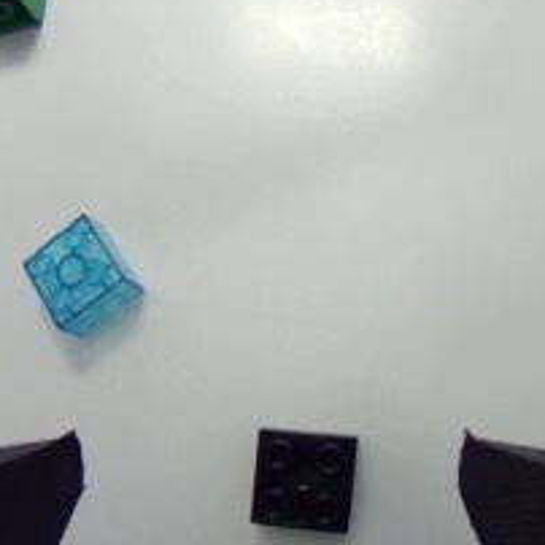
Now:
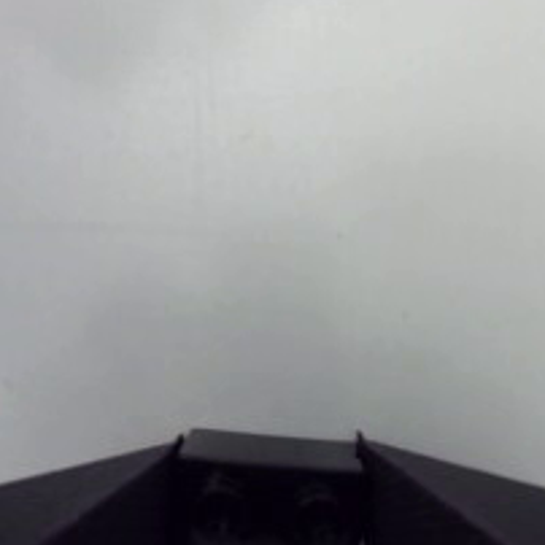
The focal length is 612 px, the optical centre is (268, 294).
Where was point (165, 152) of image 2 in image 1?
[282, 276]
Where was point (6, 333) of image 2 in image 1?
[183, 363]
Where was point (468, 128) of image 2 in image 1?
[446, 272]
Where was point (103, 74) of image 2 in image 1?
[251, 230]
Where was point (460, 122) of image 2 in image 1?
[442, 269]
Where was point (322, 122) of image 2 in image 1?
[366, 266]
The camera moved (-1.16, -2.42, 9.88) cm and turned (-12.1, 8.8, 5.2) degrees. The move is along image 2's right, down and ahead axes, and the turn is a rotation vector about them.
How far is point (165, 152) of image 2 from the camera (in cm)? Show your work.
Same point in image 1: (282, 276)
Lens distortion: small
Corrected for the turn = (282, 276) rotated by (12.1, -8.8, -5.2) degrees = (179, 146)
Parallax in x = 179 - 165 = 14 px
Pixels from centre = 179 - 268 = -89 px
Depth = (focal length * move right - pixels from centre * move ahead) / parallax = (612 * (-1.16) - (-89) * 9.88) / 14 = (-709.92 - (-879.32)) / 14 = 169.4 / 14 = 12.1 cm
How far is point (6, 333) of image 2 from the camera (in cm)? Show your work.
Same point in image 1: (183, 363)
Lens distortion: too large to triangulate
Depth: about 11.4 cm
